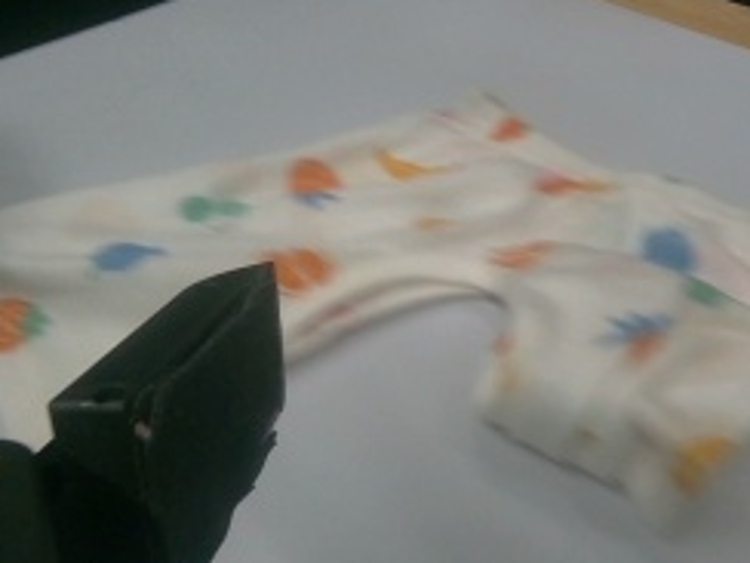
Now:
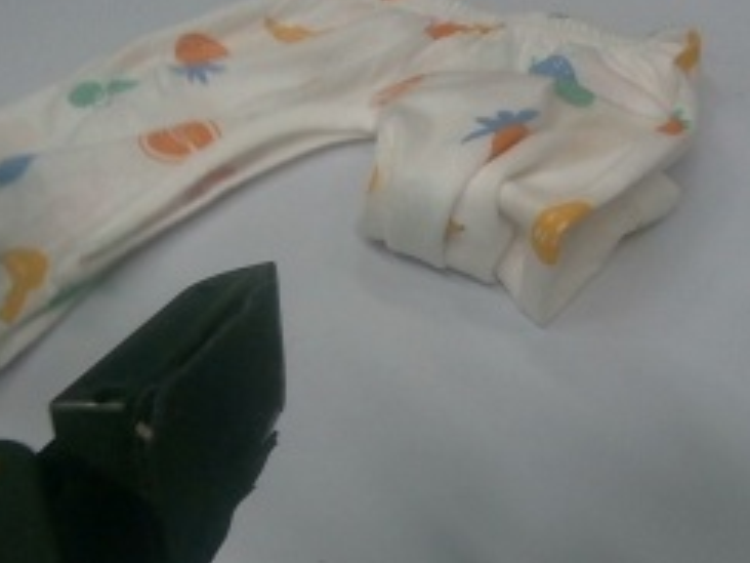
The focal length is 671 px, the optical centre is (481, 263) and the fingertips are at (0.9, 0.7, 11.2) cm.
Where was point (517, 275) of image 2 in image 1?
[646, 489]
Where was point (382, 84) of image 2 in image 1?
[498, 241]
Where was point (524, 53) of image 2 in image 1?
[639, 220]
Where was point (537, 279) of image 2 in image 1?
[668, 499]
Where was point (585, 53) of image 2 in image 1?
[702, 228]
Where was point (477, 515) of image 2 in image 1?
out of view
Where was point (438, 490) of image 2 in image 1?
out of view
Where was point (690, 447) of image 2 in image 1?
out of view
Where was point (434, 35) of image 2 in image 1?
[548, 189]
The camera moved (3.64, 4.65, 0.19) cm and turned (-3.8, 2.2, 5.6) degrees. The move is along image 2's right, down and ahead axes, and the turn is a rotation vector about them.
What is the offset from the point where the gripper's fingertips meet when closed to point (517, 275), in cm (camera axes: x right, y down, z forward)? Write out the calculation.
Same point in image 1: (646, 489)
Lens distortion: small
With the camera's turn undone = (646, 489) rotated by (3.8, -2.2, -5.6) degrees = (635, 423)
Disparity in y = 423 - 275 = 148 px
Pixels from centre = 423 - 263 = 160 px
Depth = (focal length * move down - pixels from centre * move ahead) / disparity = (671 * 4.65 - 160 * 0.19) / 148 = (3120.15 - 30.4) / 148 = 3089.75 / 148 = 20.9 cm
Right of the camera = (x - centre x) * depth / focal length = (517 - 481) * 20.9 / 671 = 1.1 cm
Down from the camera = (y - centre y) * depth / focal length = (275 - 263) * 20.9 / 671 = 0.4 cm
Offset = (right, down, depth) - fingertips = (1.1, 0.4, 20.9) - (0.9, 0.7, 11.2) = (0.2, -0.3, 9.7) cm
Between the fingers? no
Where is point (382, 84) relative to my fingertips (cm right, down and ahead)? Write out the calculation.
Same point in image 1: (498, 241)
Lens distortion: small
With the camera's turn undone = (498, 241) rotated by (3.8, -2.2, -5.6) degrees = (468, 196)
Disparity in y = 196 - 84 = 112 px
Pixels from centre = 196 - 263 = -67 px
Depth = (focal length * move down - pixels from centre * move ahead) / disparity = (671 * 4.65 - (-67) * 0.19) / 112 = (3120.15 - (-12.73)) / 112 = 3132.88 / 112 = 28.0 cm
Right of the camera = (x - centre x) * depth / focal length = (382 - 481) * 28.0 / 671 = -4.1 cm
Down from the camera = (y - centre y) * depth / focal length = (84 - 263) * 28.0 / 671 = -7.5 cm
Offset = (right, down, depth) - fingertips = (-4.1, -7.5, 28.0) - (0.9, 0.7, 11.2) = (-5.0, -8.2, 16.8) cm
Between the fingers? no
